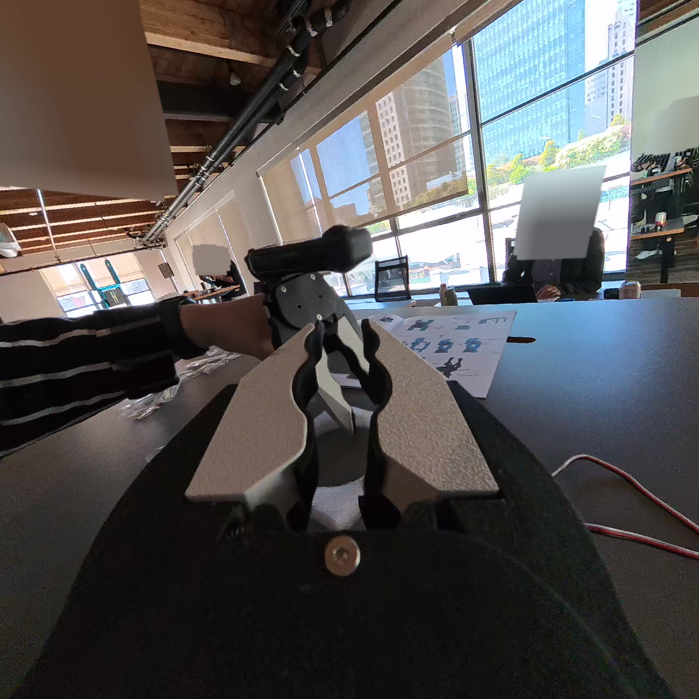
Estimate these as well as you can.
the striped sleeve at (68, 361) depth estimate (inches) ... 10.3
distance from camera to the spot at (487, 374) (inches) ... 13.5
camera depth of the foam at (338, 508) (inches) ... 8.6
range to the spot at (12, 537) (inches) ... 11.3
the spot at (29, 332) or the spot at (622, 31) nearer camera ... spot at (29, 332)
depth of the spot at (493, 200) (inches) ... 125.0
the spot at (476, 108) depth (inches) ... 114.9
